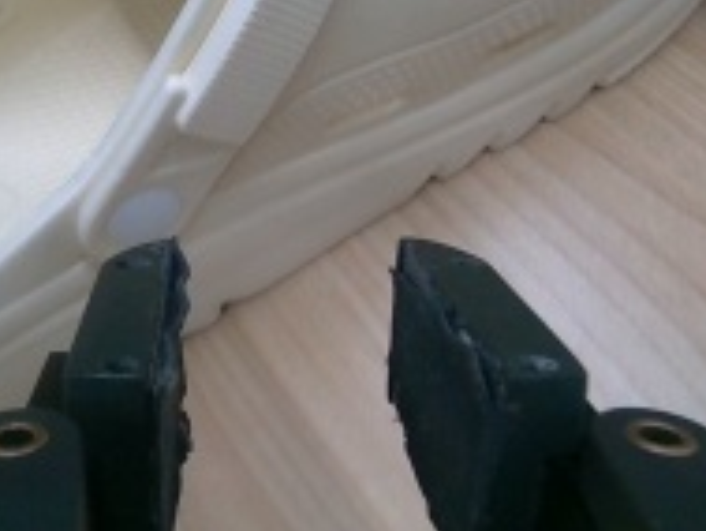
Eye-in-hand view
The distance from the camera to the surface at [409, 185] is 0.20 meters.
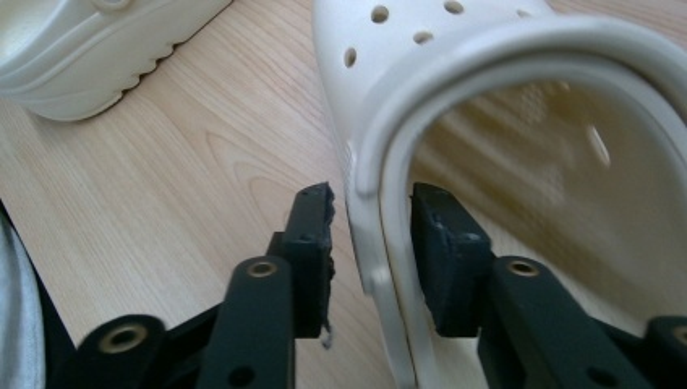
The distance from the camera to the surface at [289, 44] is 0.22 meters.
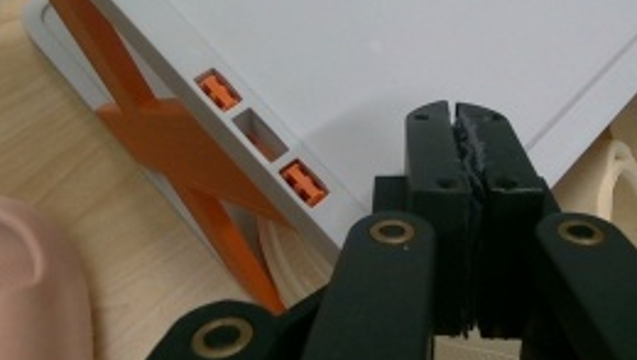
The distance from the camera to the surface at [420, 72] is 0.11 meters.
